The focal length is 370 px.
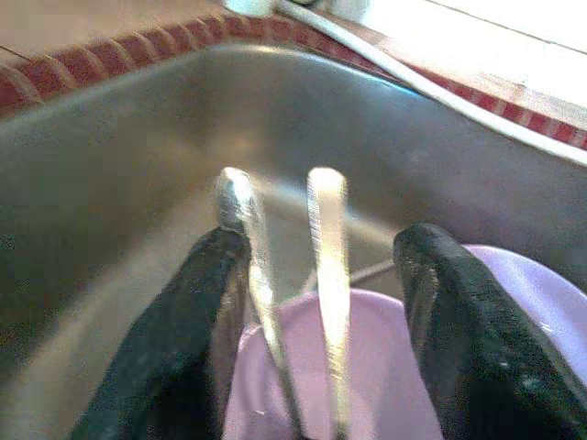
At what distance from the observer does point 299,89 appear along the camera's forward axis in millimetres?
291

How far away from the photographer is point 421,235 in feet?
0.292

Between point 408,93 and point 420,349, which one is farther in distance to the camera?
point 408,93

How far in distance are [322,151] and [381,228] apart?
0.282 feet

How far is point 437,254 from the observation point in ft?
0.258

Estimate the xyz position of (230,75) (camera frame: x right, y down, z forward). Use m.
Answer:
(-0.046, -0.103, 0.271)

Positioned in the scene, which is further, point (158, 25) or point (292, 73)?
point (292, 73)

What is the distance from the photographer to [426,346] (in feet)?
0.248

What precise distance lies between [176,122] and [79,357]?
0.528ft

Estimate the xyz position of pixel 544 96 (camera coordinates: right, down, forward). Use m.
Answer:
(0.213, -0.101, 0.309)

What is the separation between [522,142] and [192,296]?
0.270 m

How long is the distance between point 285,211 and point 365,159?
83mm

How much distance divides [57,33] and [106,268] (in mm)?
136

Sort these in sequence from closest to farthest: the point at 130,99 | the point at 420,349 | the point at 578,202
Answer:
the point at 420,349
the point at 130,99
the point at 578,202

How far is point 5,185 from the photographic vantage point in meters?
0.156

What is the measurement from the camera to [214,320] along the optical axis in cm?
6.1

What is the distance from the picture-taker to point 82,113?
17.9 cm

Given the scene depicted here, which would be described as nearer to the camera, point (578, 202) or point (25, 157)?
point (25, 157)

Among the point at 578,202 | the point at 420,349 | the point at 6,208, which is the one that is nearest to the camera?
the point at 420,349

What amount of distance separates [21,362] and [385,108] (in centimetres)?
28.9

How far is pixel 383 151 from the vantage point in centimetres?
30.0

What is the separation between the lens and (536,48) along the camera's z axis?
1.001 feet

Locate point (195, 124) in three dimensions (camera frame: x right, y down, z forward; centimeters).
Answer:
(-7.1, -6.6, 26.6)
